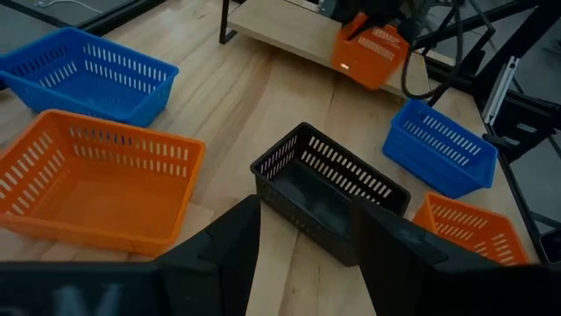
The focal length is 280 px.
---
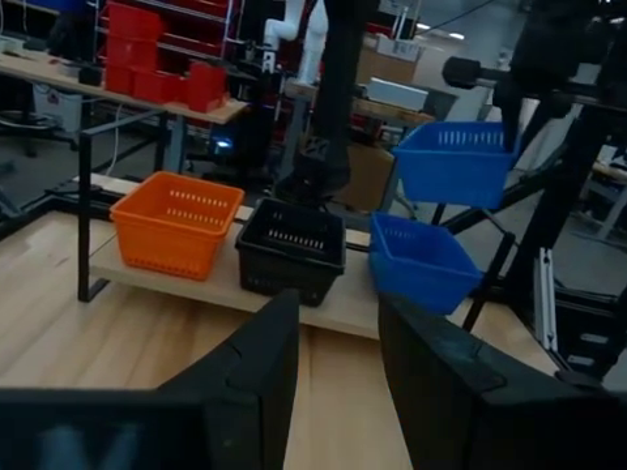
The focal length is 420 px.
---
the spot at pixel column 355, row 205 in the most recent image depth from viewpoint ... 262 centimeters.
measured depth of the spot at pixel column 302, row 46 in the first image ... 52 centimeters.
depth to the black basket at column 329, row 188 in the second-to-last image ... 37 centimeters.
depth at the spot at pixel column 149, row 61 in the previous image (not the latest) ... 36 centimeters.
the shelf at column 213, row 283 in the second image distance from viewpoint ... 45 centimeters.
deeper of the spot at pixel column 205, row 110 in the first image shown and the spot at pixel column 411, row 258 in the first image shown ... The spot at pixel column 205, row 110 in the first image shown.
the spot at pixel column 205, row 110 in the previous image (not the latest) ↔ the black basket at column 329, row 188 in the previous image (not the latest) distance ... 21 centimeters.
